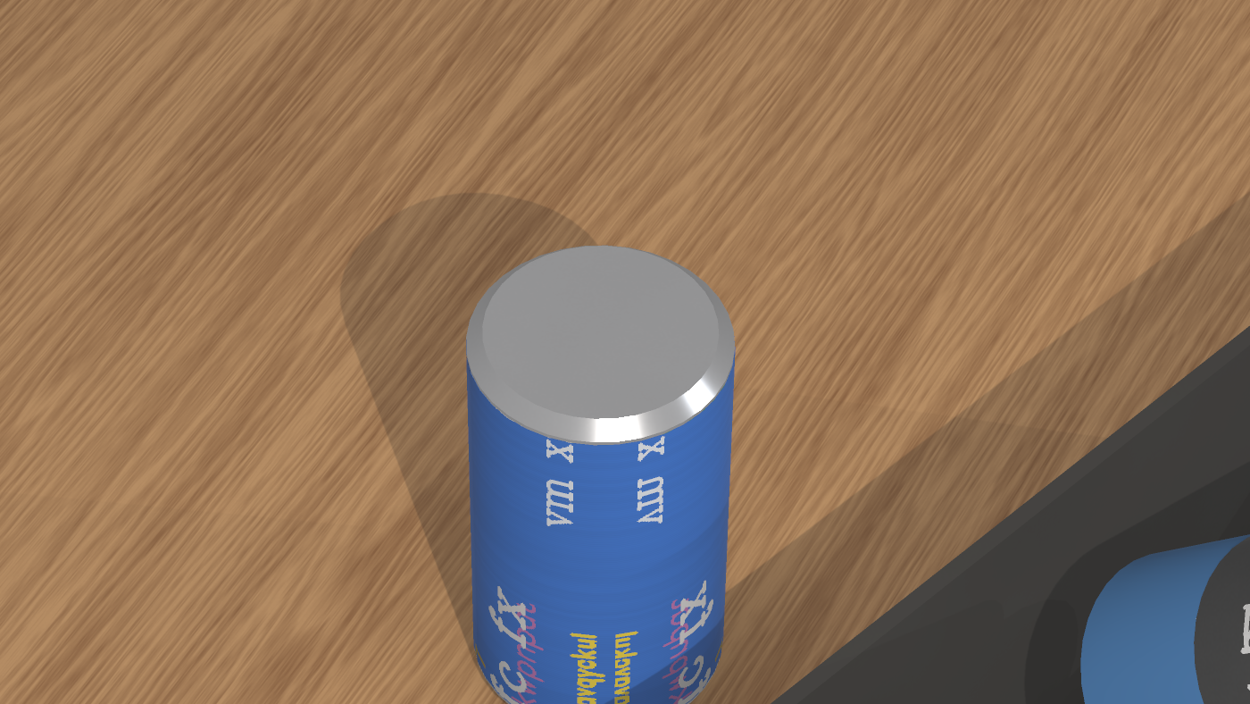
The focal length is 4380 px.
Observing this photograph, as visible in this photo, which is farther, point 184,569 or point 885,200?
point 885,200

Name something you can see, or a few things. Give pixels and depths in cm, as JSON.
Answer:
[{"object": "can", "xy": [599, 478], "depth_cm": 106.2}]

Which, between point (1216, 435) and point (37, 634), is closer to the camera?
point (1216, 435)

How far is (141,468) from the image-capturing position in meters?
1.202

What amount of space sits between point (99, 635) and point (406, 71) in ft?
0.753

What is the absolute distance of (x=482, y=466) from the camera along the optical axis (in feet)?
3.561

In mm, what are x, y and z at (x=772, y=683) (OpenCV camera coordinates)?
(39, 87, 1154)

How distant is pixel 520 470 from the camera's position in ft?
3.509

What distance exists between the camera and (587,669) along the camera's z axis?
1.117m

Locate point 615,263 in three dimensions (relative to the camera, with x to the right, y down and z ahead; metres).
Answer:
(-0.002, -0.022, 1.088)

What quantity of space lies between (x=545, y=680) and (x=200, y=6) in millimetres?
299

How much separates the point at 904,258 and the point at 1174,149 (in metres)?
0.093

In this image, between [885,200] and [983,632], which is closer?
[983,632]

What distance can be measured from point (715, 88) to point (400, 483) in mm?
180

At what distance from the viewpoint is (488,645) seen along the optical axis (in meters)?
1.135

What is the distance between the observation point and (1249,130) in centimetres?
129.7

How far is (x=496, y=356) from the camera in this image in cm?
106.6

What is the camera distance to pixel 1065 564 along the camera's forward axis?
3.495ft
